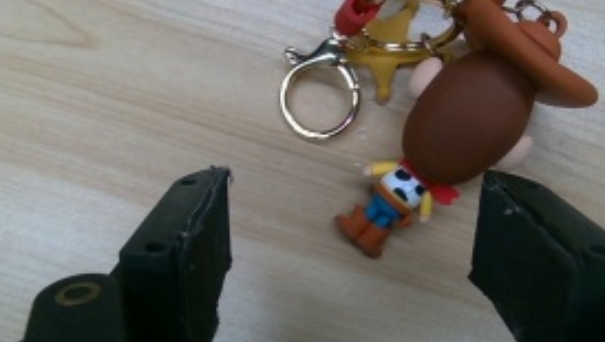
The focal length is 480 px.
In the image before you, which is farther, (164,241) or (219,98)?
(219,98)

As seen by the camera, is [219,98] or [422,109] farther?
[219,98]

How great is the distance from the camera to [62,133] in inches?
5.71

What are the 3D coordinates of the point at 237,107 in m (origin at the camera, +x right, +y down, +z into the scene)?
(-0.019, -0.019, 0.142)

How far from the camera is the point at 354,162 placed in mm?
140

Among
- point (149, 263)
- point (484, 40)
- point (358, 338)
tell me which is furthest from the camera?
point (358, 338)

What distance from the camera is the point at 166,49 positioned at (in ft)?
0.474

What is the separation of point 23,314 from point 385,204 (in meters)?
0.112

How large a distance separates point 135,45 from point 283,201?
0.064m

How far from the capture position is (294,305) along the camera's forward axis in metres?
0.139

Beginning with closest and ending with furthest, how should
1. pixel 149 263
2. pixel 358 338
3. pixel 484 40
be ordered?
pixel 149 263 → pixel 484 40 → pixel 358 338

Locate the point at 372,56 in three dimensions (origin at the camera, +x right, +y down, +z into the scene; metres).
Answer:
(0.019, -0.032, 0.133)

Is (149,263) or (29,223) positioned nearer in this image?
(149,263)

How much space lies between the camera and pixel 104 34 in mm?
146

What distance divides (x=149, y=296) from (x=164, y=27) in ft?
0.323

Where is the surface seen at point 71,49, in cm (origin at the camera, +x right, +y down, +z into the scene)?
(-6.9, -3.6, 14.6)

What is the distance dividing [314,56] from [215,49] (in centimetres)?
3.0

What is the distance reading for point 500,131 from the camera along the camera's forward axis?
116mm

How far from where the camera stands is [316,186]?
0.460ft

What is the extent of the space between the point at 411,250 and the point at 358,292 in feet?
0.064

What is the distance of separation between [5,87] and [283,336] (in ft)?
0.368

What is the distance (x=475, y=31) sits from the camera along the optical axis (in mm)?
114

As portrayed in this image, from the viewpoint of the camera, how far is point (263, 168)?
5.55 inches
